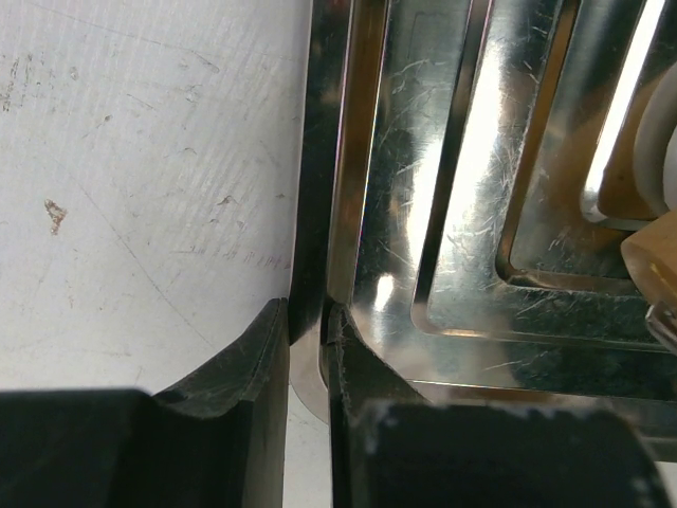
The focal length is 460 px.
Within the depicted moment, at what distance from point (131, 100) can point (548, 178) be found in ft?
0.399

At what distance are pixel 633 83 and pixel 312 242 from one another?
9.9cm

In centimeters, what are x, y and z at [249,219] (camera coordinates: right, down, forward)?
(-2.8, -1.1, 14.1)

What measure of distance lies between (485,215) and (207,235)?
8.6cm

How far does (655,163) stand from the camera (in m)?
0.135

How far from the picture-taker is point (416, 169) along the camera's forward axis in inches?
5.32

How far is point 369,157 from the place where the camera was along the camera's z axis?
133 mm

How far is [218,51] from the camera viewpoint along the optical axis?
121 mm

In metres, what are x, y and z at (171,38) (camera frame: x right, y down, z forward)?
(-0.044, -0.057, 0.119)

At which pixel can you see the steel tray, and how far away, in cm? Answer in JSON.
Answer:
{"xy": [410, 159], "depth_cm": 13.4}

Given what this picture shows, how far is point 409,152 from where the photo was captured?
0.133 meters

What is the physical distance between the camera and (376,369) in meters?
0.089

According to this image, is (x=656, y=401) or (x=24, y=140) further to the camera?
(x=656, y=401)

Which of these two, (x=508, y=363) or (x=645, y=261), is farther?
(x=508, y=363)

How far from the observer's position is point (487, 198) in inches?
5.48

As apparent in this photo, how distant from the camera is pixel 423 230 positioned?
0.470ft

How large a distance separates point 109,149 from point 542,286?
5.57 inches

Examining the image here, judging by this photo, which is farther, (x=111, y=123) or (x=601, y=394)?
(x=601, y=394)
